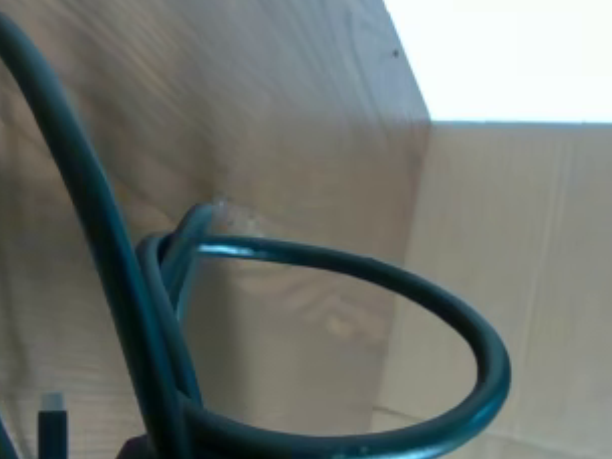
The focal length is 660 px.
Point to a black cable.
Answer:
[488, 363]

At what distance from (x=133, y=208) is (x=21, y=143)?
0.296ft

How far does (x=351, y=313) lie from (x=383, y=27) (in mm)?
314

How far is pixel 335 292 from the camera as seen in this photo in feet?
2.265

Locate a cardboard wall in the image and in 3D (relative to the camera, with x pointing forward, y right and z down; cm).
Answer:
(598,286), at (87.7, 35.8, 7.2)

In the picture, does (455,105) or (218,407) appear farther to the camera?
(455,105)

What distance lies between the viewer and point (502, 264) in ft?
3.019

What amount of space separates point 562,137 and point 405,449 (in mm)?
924

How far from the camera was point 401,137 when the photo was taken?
86.1 cm

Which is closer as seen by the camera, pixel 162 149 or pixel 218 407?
pixel 162 149

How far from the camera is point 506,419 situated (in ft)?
2.842

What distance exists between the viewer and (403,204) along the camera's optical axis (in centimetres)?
90.0

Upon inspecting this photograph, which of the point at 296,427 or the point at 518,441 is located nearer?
the point at 296,427

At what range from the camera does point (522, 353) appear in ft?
2.894

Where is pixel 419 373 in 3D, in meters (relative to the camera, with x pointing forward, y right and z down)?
(0.914, 0.149, 0.195)

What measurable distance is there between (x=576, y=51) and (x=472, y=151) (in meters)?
0.215

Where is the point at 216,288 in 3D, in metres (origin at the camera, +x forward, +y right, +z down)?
(0.452, -0.063, 0.041)

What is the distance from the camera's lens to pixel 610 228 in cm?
89.1

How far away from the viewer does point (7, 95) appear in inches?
10.29
